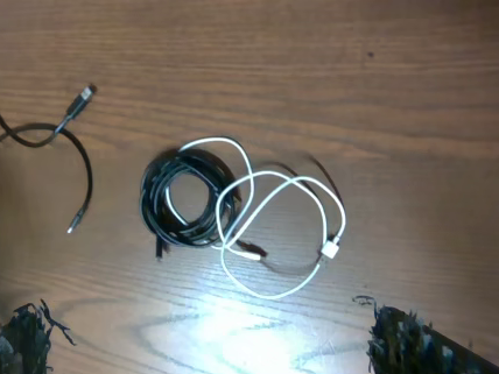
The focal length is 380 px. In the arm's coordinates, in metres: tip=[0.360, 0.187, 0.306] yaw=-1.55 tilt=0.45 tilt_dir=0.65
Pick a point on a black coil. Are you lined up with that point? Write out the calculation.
Black coil: at (195, 162)
Where the gripper would land: (283, 221)
Gap right in the picture ≈ -0.093 m
Gap up in the picture ≈ 0.062 m
Picture right, in the arm's axes = (cos(yaw), sin(yaw)) = (cos(-1.55), sin(-1.55)) = (0.021, -1.000)
Picture up, in the arm's axes = (-sin(yaw), cos(yaw)) = (1.000, 0.021)
Move = gap right × picture right + gap up × picture up = -0.093 × (0.021, -1.000) + 0.062 × (1.000, 0.021) = (0.060, 0.094) m
Goal = tip + move = (0.360, 0.187) + (0.060, 0.094) = (0.420, 0.281) m
Distance to move = √(0.060² + 0.094²) = 0.112 m
Lined up (within 0.02 m)? 0.112 ≥ 0.02, so no
